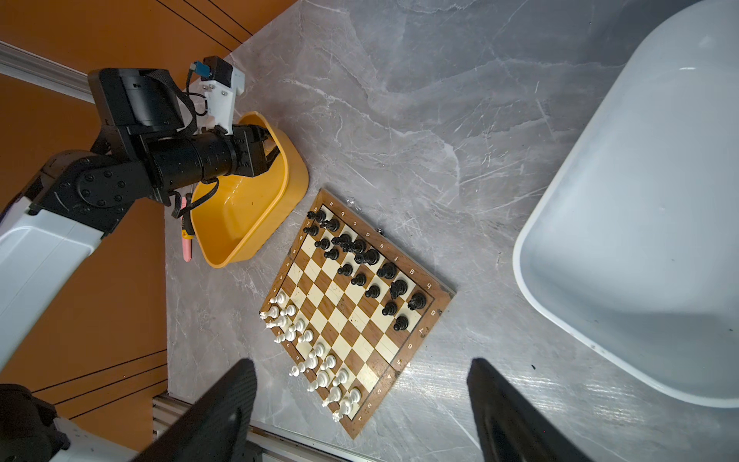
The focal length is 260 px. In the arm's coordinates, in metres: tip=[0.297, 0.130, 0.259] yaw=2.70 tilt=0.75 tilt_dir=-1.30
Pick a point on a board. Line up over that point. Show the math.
Board: pixel (373, 350)
Where the gripper would land: (466, 283)
Gap right in the image ≈ -0.116 m
Gap up in the image ≈ -0.088 m
Image right, in the arm's axes = (cos(yaw), sin(yaw)) = (cos(2.70), sin(2.70)) = (-0.904, 0.427)
Image up, in the arm's axes = (-sin(yaw), cos(yaw)) = (-0.427, -0.904)
Move = gap right * image right + gap up * image up = -0.116 * (-0.904, 0.427) + (-0.088) * (-0.427, -0.904) = (0.142, 0.030) m
Target = tip + move = (0.297, 0.130) + (0.142, 0.030) = (0.439, 0.160) m
Distance to move = sqrt(0.142^2 + 0.030^2) = 0.145 m
Lined up already (within 0.02 m)? 0.145 >= 0.02, so no
